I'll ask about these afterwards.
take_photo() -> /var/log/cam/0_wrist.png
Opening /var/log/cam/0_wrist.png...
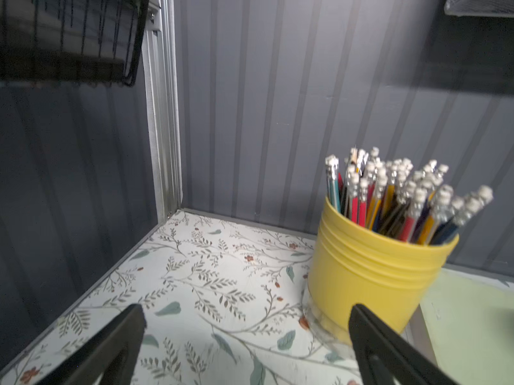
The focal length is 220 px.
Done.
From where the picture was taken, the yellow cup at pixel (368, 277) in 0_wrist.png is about 0.195 metres away.
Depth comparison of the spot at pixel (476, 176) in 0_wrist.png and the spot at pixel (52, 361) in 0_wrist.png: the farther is the spot at pixel (476, 176) in 0_wrist.png.
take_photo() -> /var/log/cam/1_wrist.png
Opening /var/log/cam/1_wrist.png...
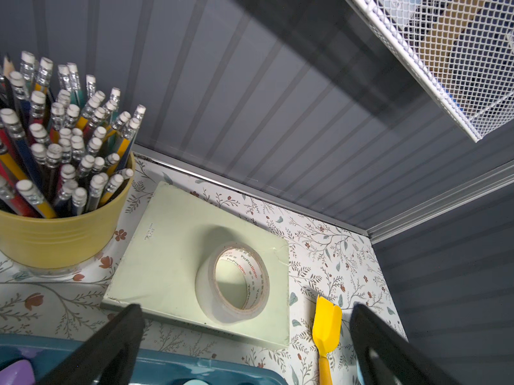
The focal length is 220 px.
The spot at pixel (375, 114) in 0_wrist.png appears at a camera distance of 0.379 metres.
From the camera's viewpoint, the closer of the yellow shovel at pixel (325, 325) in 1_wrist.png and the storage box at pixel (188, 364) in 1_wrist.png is the storage box.
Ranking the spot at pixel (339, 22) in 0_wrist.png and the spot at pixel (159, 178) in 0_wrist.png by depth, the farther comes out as the spot at pixel (159, 178) in 0_wrist.png.
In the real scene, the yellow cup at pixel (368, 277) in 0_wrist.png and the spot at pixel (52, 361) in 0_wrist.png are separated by 0.320 metres, point to point.
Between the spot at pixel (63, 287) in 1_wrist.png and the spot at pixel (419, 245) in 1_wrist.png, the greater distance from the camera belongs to the spot at pixel (419, 245) in 1_wrist.png.
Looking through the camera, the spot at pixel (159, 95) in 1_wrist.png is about 0.353 metres away.
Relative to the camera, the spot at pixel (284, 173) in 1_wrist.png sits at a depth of 0.532 metres.
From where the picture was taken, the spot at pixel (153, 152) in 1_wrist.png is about 0.430 metres away.
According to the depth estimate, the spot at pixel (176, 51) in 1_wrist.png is 0.306 metres from the camera.
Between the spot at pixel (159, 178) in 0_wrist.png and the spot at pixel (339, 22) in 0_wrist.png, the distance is 0.427 metres.
